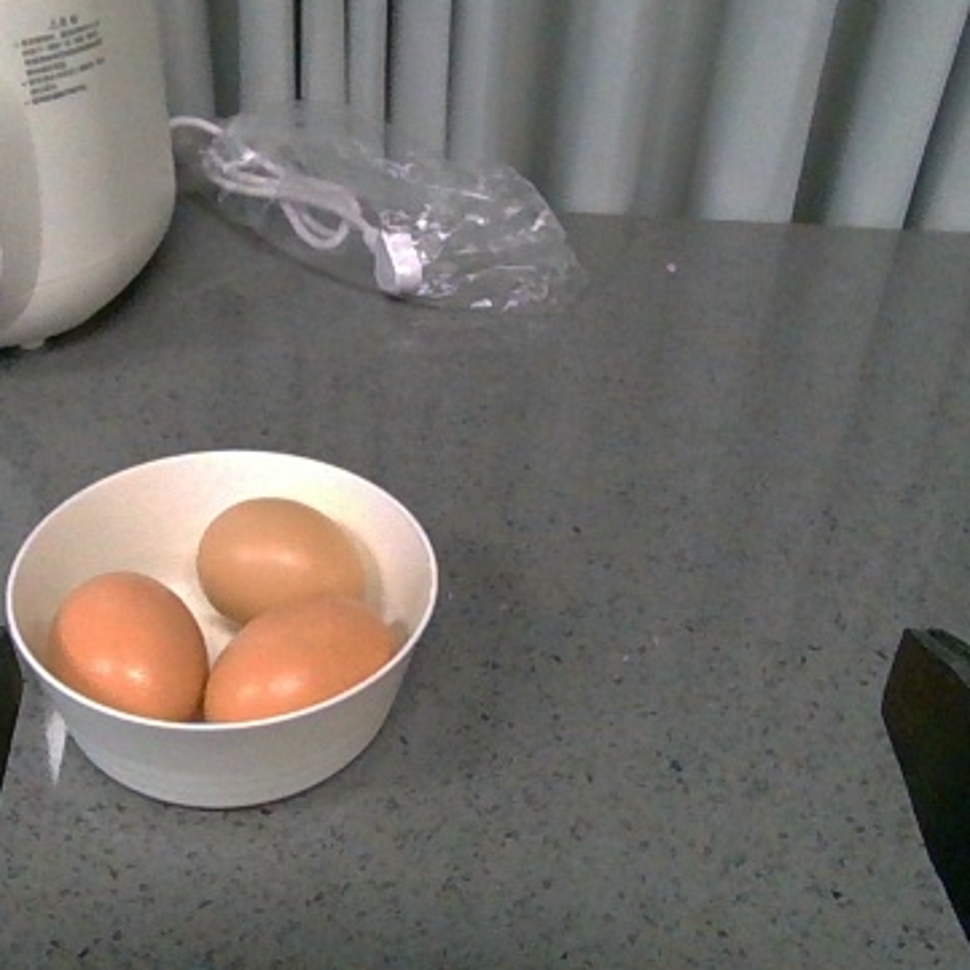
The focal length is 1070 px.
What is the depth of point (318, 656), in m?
0.277
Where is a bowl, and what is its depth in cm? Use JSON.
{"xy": [143, 517], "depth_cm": 34.4}
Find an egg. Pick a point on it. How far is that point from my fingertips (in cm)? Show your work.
Where the fingertips would meet: at (430, 656), depth ≈ 10.0 cm
Egg: at (124, 646), depth ≈ 28.3 cm
Ahead = object depth - fingertip depth = 28.3 - 10.0 = 18.3 cm
Right of the fingertips ≈ -6.7 cm
Down from the fingertips ≈ 3.9 cm
Straight-line distance = √(ahead² + right² + down²) = √(18.3² + (-6.7)² + 3.9²) = 19.9 cm
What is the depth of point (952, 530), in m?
0.406
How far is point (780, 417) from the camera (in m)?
0.479
